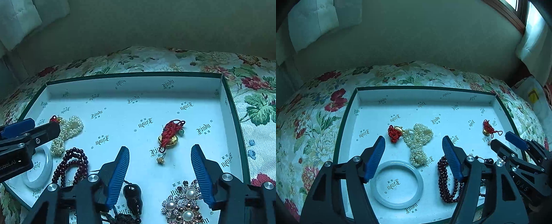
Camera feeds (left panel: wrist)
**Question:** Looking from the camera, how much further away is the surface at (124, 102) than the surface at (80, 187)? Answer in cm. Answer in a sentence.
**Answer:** Depth-wise, the surface at (124, 102) exceeds the surface at (80, 187) by 14.9 centimeters.

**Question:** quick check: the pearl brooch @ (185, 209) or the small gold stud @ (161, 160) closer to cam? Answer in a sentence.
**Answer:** Between the pearl brooch @ (185, 209) and the small gold stud @ (161, 160), the one that comes first in depth is the pearl brooch.

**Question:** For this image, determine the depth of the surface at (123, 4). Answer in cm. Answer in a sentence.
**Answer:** From where the picture was taken, the surface at (123, 4) is about 33.2 centimeters away.

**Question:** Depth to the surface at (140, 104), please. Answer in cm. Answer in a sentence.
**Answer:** Relative to the camera, the surface at (140, 104) sits at a depth of 21.0 centimeters.

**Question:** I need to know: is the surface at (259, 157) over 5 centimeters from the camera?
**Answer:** yep

